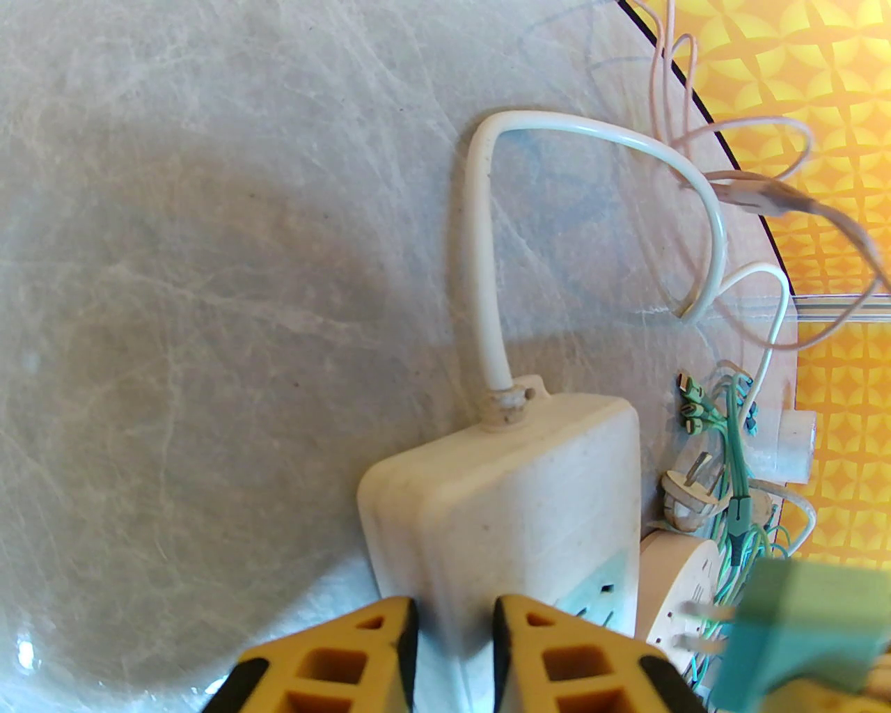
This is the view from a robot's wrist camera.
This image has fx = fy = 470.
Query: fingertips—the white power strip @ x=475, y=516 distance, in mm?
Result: My estimate: 23 millimeters.
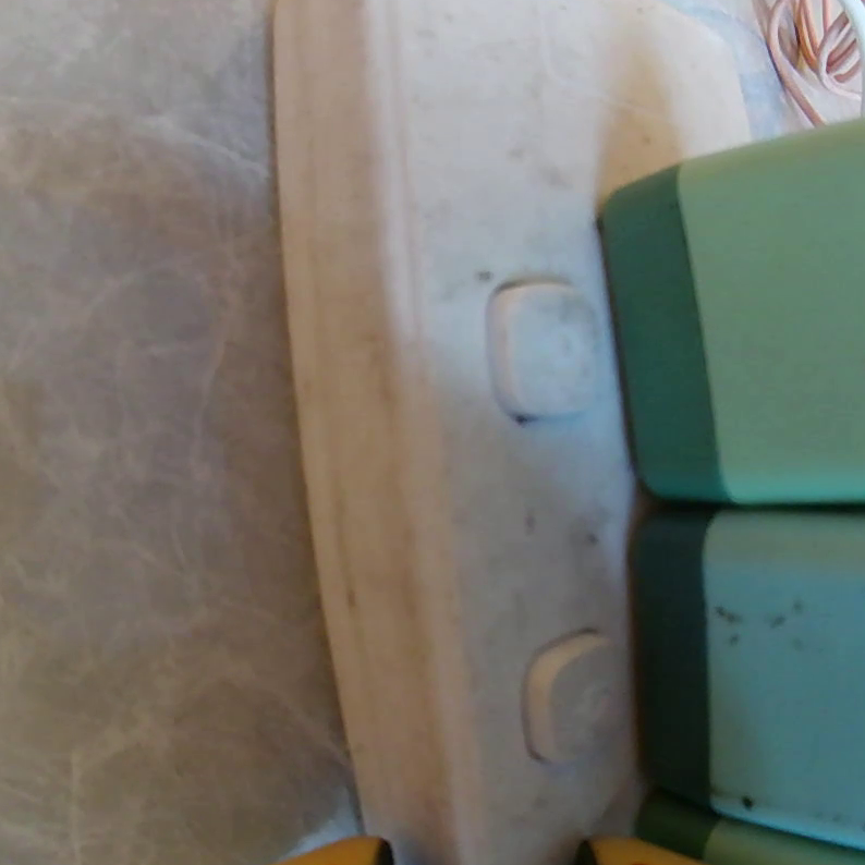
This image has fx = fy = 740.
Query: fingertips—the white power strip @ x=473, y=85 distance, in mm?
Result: My estimate: 94 millimeters.
